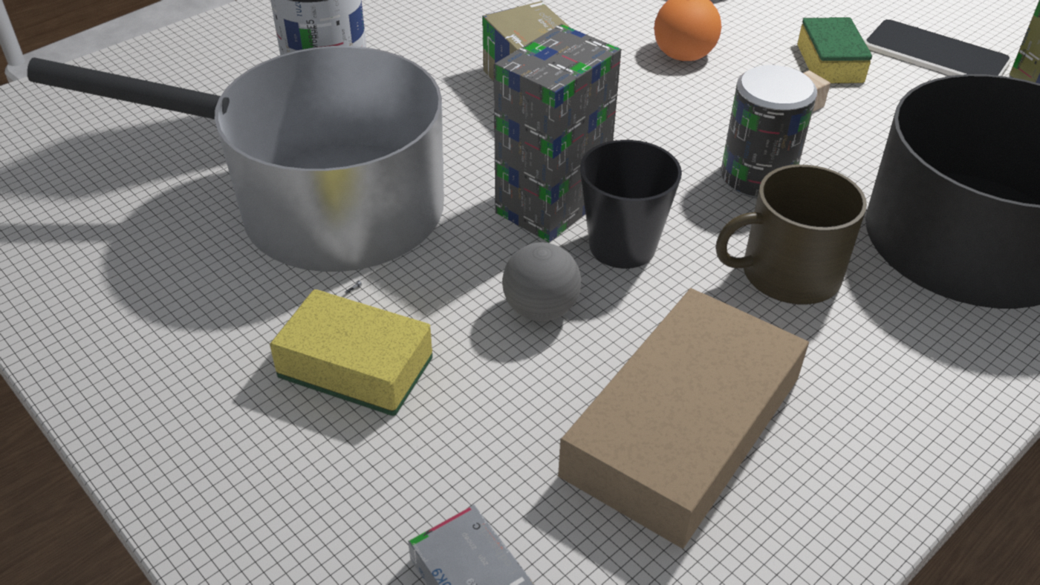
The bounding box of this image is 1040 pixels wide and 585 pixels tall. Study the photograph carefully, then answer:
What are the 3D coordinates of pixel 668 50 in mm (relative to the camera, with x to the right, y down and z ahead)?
(170, -278, 1139)

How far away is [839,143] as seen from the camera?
1047 millimetres

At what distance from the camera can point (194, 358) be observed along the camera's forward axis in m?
0.819

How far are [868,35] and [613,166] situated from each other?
48.6 cm

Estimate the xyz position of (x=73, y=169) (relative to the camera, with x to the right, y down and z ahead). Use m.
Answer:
(-0.450, -0.124, 1.002)

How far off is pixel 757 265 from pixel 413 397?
32.2 cm

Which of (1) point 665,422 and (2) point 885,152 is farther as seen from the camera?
(2) point 885,152

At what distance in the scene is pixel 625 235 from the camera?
86.7cm

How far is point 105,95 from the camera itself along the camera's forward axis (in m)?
0.887

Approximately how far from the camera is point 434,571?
2.142 feet

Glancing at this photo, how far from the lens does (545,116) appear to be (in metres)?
0.838

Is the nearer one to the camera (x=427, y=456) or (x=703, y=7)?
(x=427, y=456)

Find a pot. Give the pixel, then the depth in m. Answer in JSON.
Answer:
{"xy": [313, 131], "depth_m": 1.010}

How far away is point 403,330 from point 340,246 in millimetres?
129

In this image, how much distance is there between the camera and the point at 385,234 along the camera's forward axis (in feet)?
2.898

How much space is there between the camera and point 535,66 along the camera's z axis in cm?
84.2

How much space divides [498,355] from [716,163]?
1.139 ft

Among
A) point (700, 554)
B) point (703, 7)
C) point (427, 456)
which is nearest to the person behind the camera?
point (700, 554)
